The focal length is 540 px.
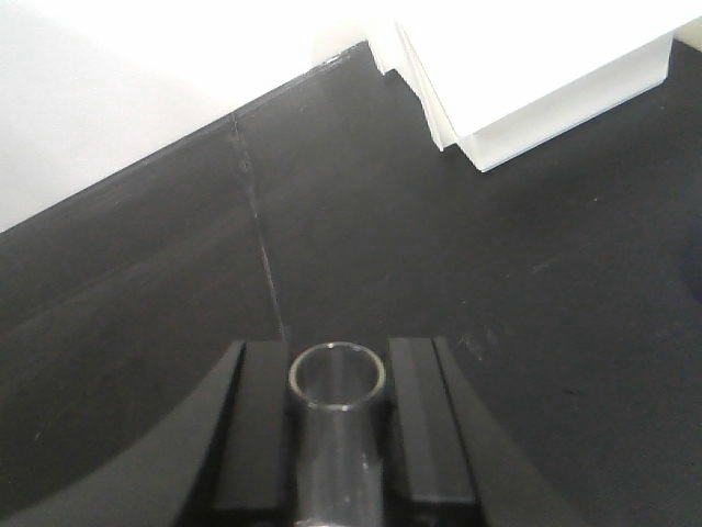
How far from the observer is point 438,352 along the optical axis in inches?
4.23

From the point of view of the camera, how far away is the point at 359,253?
0.36 metres

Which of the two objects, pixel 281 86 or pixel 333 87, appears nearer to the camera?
pixel 333 87

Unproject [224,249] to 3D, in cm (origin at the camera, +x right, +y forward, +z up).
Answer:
(-9.1, 42.5, -0.4)

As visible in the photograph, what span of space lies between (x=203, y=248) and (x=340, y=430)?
1.181 feet

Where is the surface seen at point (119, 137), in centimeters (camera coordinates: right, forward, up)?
(-22.9, 56.0, 11.0)

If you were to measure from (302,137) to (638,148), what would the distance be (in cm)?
27.0

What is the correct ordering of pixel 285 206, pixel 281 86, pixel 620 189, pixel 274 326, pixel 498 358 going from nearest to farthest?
pixel 498 358
pixel 620 189
pixel 274 326
pixel 285 206
pixel 281 86

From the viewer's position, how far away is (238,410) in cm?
9.4

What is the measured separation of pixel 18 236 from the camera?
0.58m

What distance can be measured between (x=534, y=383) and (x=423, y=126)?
0.757ft

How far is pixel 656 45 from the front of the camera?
12.86 inches

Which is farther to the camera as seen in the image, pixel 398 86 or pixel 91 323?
pixel 398 86

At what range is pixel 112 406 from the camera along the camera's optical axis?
362 mm

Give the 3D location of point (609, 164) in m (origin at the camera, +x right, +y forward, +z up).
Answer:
(0.160, 0.327, 0.048)

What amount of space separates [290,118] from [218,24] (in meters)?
0.11

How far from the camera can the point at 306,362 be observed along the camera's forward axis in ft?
0.34

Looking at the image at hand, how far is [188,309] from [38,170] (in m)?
0.29

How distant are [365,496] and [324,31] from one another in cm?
51.8

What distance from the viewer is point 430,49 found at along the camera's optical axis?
31.1 cm

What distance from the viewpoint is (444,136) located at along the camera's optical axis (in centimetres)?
38.1

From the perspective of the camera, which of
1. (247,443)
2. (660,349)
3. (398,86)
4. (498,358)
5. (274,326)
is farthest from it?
(398,86)

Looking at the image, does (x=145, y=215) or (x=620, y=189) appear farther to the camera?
(x=145, y=215)
